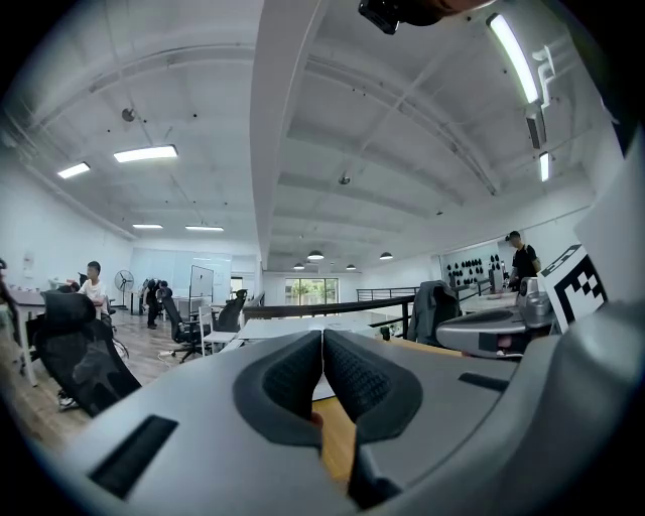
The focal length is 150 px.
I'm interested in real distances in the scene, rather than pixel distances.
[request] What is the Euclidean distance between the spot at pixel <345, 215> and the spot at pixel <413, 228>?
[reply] 430.8 cm
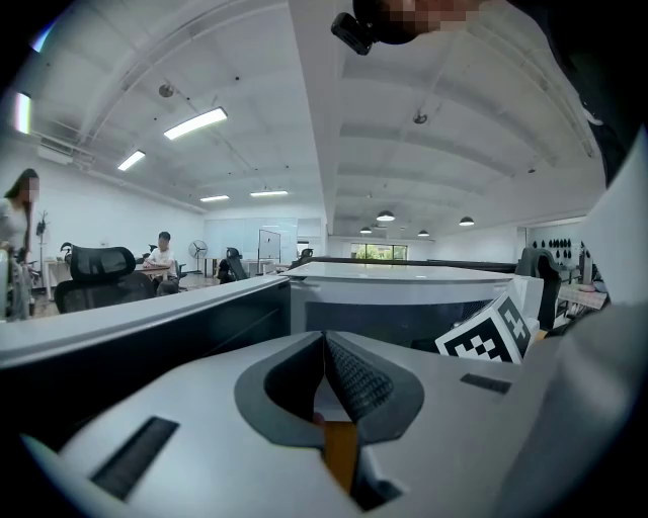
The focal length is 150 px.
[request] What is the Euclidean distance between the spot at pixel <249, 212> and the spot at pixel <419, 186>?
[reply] 828.3 cm
